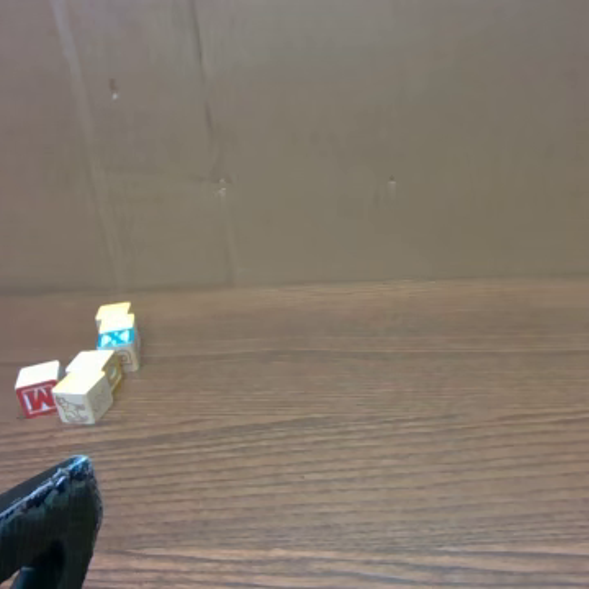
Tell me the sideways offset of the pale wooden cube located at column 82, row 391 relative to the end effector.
It comes to 8.2 inches left.

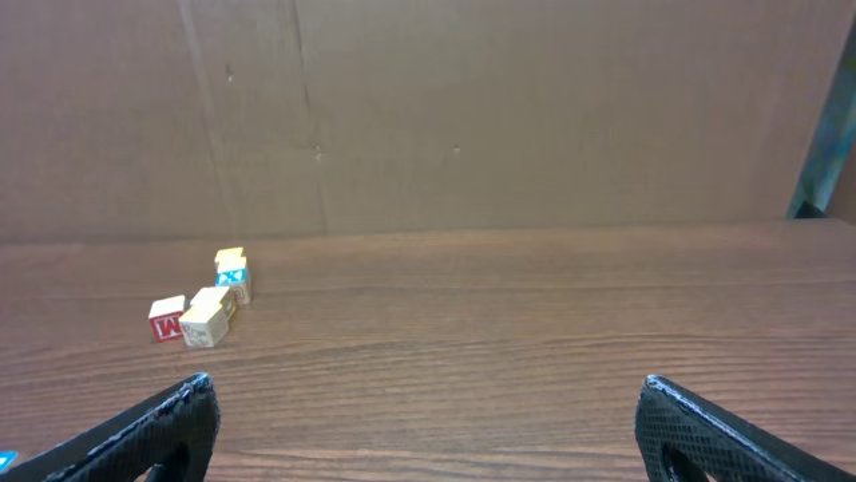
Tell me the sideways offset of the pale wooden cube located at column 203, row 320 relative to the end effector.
It comes to 8.2 inches left.

